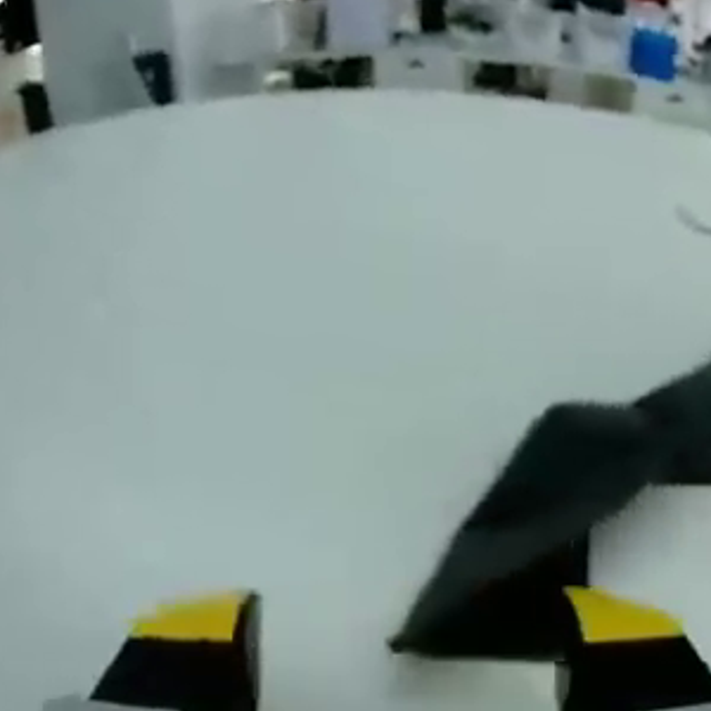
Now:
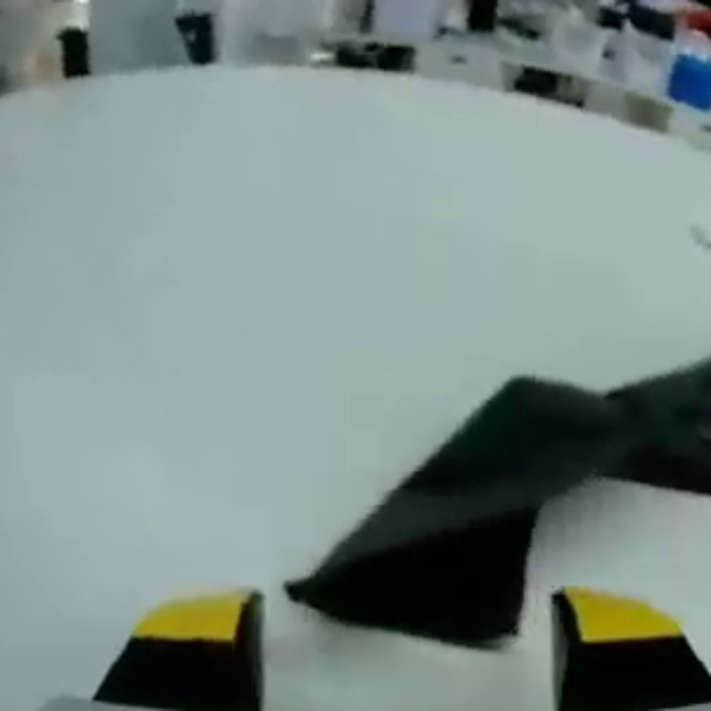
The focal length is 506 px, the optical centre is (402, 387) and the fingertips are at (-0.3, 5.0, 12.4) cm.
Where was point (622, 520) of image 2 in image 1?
[660, 523]
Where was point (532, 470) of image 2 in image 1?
[579, 493]
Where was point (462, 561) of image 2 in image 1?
[532, 591]
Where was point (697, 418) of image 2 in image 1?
out of view
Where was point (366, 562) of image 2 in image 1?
[450, 606]
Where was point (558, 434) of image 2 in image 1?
[598, 454]
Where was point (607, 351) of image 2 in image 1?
[620, 357]
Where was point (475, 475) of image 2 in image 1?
[529, 506]
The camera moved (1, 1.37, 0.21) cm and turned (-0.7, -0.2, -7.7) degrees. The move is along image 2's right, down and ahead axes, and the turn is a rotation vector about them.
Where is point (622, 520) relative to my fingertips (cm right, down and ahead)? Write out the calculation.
In image 1: (660, 523)
Lens distortion: too large to triangulate
Depth by eye ≈ 16.6 cm
Right of the camera ≈ 7.9 cm
Down from the camera ≈ 4.8 cm
Offset = (right, down, depth) − fingertips = (7.9, 4.8, 16.6) − (-0.3, 5.0, 12.4) = (8.2, -0.2, 4.2) cm
Between the fingers? no
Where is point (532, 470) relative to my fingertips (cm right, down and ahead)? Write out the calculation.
In image 1: (579, 493)
Lens distortion: too large to triangulate
Depth by eye ≈ 15.1 cm
Right of the camera ≈ 4.0 cm
Down from the camera ≈ 2.6 cm
Offset = (right, down, depth) − fingertips = (4.0, 2.6, 15.1) − (-0.3, 5.0, 12.4) = (4.3, -2.4, 2.7) cm
Between the fingers? no
